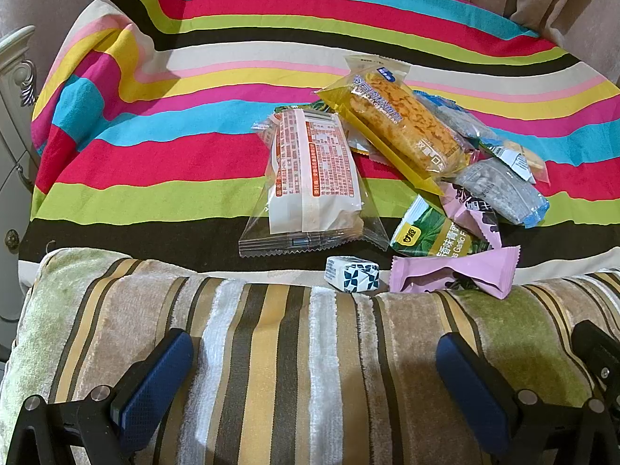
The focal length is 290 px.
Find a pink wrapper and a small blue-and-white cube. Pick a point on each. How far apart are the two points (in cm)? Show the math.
Pink wrapper: at (453, 275), depth ~ 13.8 cm
Small blue-and-white cube: at (351, 274), depth ~ 13.9 cm
Gap in the image plane ~ 5.4 cm
Depth gap = 13.9 - 13.8 = 0.1 cm
Distance = sqrt(gap in the image plane**2 + depth gap**2) = sqrt(5.4**2 + 0.1**2) = 5.4 cm
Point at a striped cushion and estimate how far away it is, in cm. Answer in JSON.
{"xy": [272, 371], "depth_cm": 9.2}
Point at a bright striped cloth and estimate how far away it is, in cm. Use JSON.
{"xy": [207, 65], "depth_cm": 33.7}
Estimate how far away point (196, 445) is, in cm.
7.0
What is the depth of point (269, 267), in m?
0.179
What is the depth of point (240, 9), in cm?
37.1
